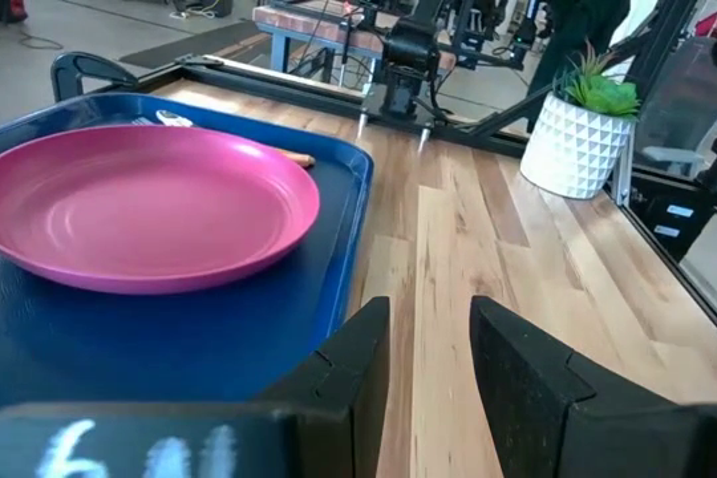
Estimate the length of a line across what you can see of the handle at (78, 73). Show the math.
Actual span ≈ 8.8 cm
Edge pixels: (52, 79), (118, 66)
Span in pixels = √((118 - 52)² + (79 - 66)²) = 67 px
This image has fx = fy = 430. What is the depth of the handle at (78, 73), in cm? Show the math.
Depth = focal length × actual span / span in pixels = 430 × 8.8 / 67 = 56.5 cm
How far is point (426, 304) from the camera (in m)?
0.368
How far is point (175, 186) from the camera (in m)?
0.413
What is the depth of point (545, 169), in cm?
65.4
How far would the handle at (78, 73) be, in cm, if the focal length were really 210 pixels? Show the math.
Depth = focal length × actual span / span in pixels = 210 × 8.8 / 67 = 27.6 cm
